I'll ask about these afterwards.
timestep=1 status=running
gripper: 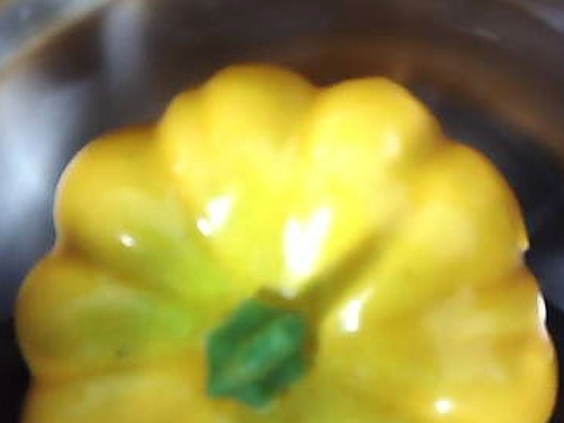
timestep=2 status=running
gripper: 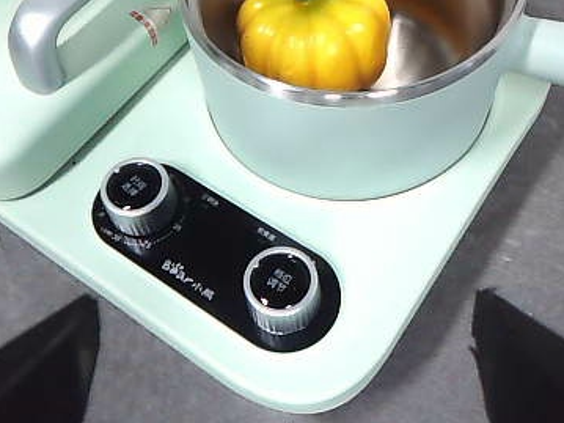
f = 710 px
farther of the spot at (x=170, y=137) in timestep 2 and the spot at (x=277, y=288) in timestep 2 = the spot at (x=170, y=137) in timestep 2
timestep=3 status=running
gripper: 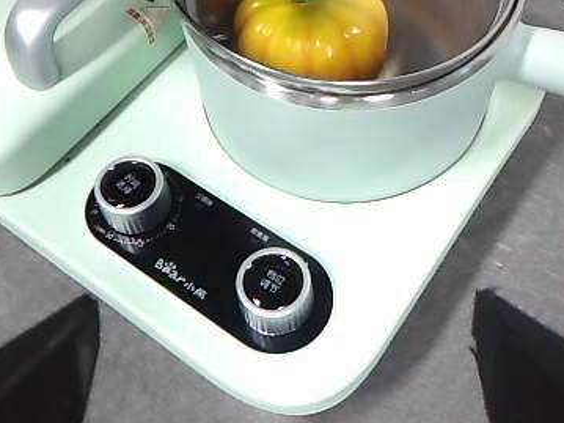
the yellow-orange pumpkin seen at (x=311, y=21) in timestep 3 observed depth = 34.1 centimeters
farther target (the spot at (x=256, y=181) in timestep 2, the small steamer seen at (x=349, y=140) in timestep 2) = the spot at (x=256, y=181) in timestep 2
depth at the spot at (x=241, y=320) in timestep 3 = 31.9 centimeters
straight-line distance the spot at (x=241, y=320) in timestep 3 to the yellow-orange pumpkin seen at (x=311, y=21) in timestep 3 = 14.6 centimeters
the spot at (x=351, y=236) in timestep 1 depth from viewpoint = 8.7 centimeters
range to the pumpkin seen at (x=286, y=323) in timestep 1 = 8.4 centimeters
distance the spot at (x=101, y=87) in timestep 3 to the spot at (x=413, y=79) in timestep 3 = 17.1 centimeters
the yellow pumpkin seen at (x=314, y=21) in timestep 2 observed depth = 34.0 centimeters
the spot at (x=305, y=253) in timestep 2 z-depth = 33.6 centimeters
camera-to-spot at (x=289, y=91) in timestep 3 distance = 27.9 centimeters
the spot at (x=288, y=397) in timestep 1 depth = 8.5 centimeters
